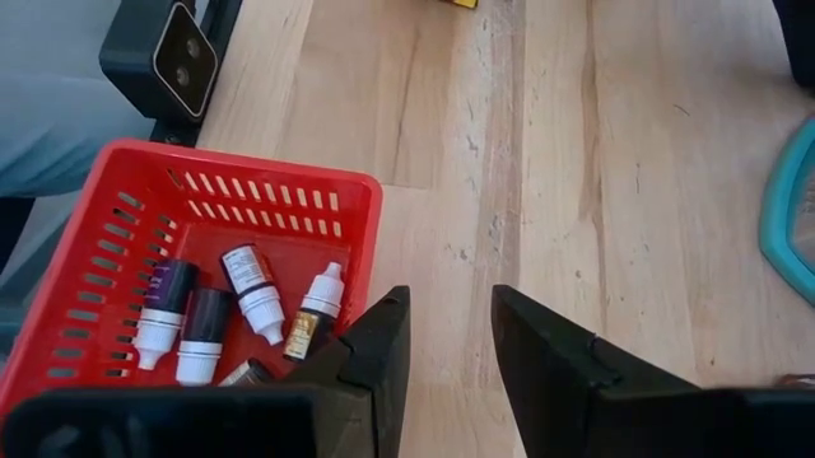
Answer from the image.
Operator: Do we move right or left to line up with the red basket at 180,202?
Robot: left
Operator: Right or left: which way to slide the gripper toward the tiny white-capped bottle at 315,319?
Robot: left
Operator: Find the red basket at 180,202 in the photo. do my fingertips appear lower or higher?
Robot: lower
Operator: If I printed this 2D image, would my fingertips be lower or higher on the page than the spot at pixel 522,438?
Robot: higher
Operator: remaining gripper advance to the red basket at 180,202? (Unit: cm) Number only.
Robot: 9.1
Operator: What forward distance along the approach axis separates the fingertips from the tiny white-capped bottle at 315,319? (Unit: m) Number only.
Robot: 0.061
